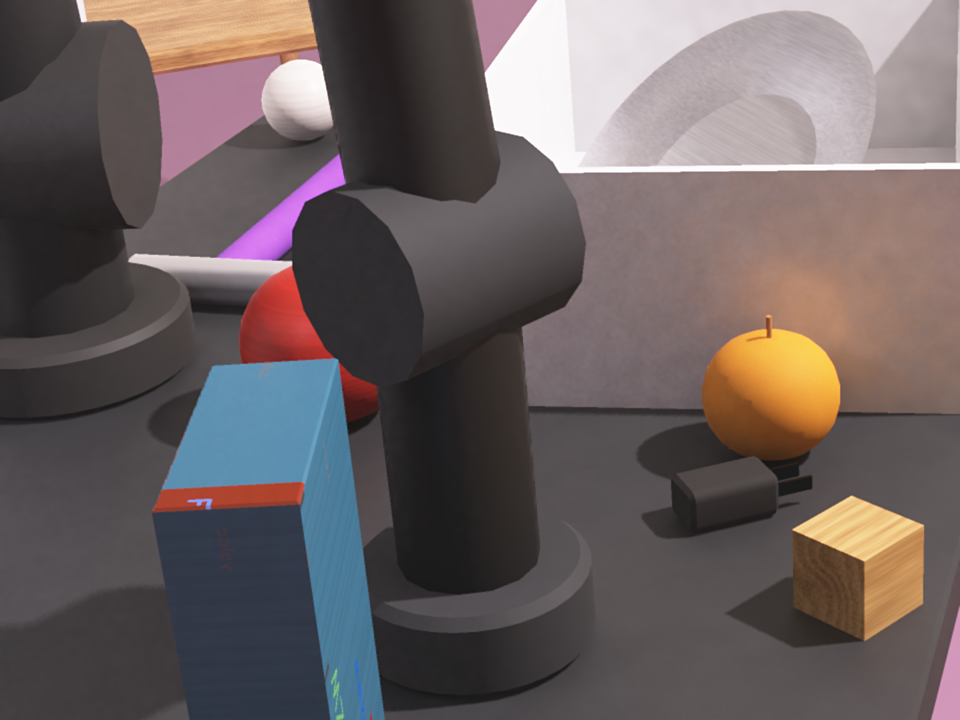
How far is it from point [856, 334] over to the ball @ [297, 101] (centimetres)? 55.6 centimeters
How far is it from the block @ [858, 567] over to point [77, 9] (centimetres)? 47.7 centimeters
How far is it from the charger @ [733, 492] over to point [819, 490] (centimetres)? 5.1 centimeters
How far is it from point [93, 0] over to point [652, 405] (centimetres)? 189.2 centimeters
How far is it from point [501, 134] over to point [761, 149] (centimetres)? 34.5 centimeters
